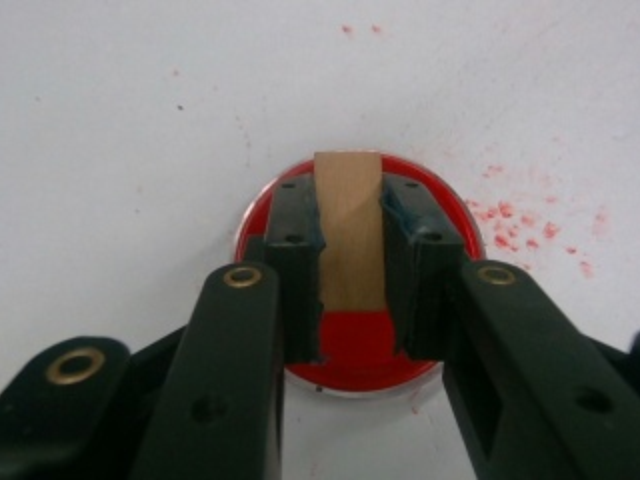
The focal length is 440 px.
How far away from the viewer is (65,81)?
0.179 meters

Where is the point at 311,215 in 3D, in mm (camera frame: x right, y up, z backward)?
(-2, 5, -92)

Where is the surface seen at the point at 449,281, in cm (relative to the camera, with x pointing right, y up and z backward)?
(2.5, -0.8, -8.3)

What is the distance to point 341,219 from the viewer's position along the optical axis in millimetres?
103

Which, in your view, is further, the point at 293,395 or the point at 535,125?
the point at 535,125

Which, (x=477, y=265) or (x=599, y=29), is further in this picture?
(x=599, y=29)

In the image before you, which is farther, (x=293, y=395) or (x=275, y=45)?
(x=275, y=45)

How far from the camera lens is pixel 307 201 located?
99 mm

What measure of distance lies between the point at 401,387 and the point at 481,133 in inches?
3.74

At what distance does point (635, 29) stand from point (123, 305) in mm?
219

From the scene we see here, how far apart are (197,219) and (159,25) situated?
90mm

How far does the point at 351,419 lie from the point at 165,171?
0.110 metres

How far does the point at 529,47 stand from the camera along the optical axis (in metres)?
0.168

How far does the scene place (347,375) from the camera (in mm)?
126

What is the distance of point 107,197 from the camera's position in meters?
0.163

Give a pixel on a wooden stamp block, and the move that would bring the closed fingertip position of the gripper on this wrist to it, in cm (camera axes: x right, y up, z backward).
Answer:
(347, 231), offset (0.1, -0.2, 0.5)

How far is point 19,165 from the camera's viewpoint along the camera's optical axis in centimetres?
17.0

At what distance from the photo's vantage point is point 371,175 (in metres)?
0.104
